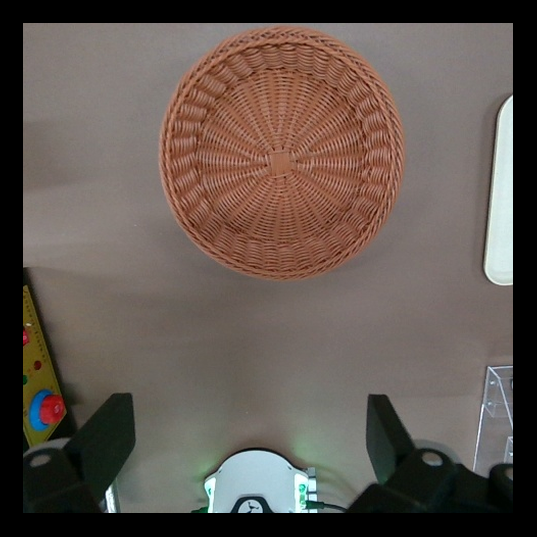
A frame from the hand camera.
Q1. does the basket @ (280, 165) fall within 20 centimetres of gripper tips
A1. No.

